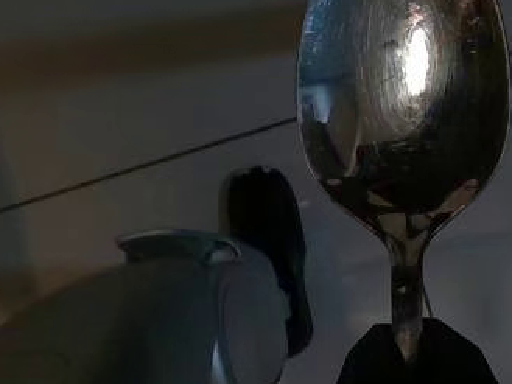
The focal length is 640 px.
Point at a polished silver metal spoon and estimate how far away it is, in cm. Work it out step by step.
Location: (403, 69)
Edge pixels: (301, 132), (506, 132)
Apparent size = 506 - 301 = 205 px
Physical size ≈ 3.6 cm
Depth = focal length × physical size / apparent size = 640 × 3.6 / 205 = 11.2 cm
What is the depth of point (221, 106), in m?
0.628
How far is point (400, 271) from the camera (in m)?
0.112
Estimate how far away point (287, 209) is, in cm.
63.9
